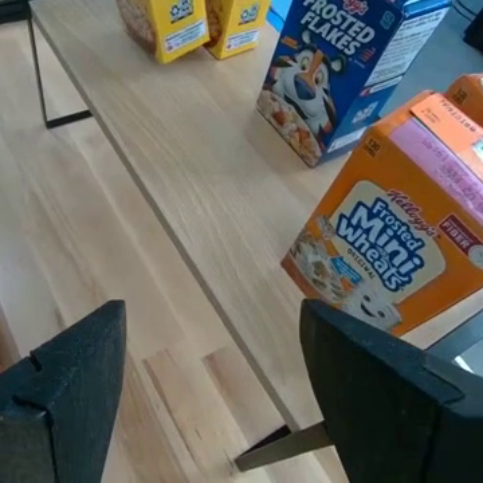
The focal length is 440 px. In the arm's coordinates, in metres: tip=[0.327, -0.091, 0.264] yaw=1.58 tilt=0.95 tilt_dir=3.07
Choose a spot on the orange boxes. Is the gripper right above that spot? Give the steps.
Orange boxes: pixel (384, 242)
Going straight down, the gripper lands at: (151, 459)
Gap right in the image ~ 0.081 m
Gap up in the image ~ 0.056 m
Image right, in the arm's axes = (cos(yaw), sin(yaw)) = (cos(1.58), sin(1.58)) = (-0.009, 1.000)
Image up, in the arm's axes = (-sin(yaw), cos(yaw)) = (-1.000, -0.009)
Move = gap right * image right + gap up * image up = 0.081 * (-0.009, 1.000) + 0.056 * (-1.000, -0.009) = (-0.057, 0.080) m
Target = tip + move = (0.327, -0.091) + (-0.057, 0.080) = (0.270, -0.011) m
Distance to move = sqrt((-0.057)**2 + 0.080**2) = 0.098 m
Lined up (within 0.02 m)? 0.098 >= 0.02, so no
